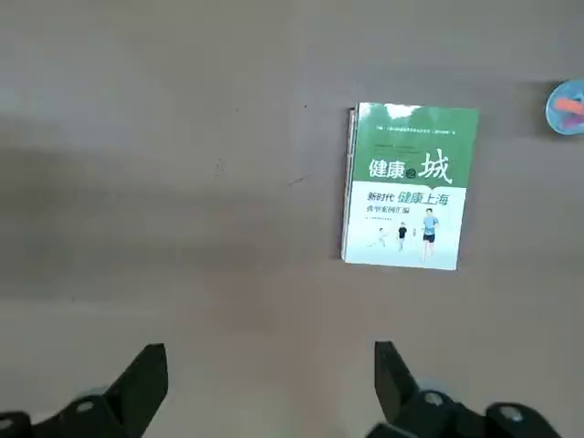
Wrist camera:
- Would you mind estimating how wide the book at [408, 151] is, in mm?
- ~180 millimeters
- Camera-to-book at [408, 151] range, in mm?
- ~515 millimeters
